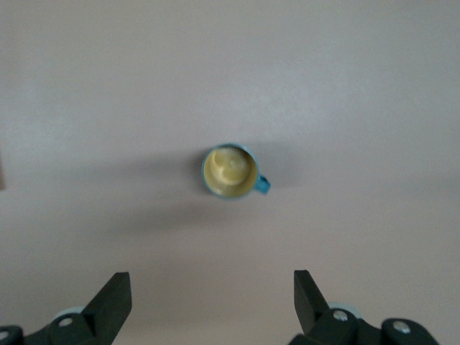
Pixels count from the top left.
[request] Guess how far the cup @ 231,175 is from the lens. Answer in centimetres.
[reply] 49.6
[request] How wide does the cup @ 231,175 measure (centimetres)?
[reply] 9.6
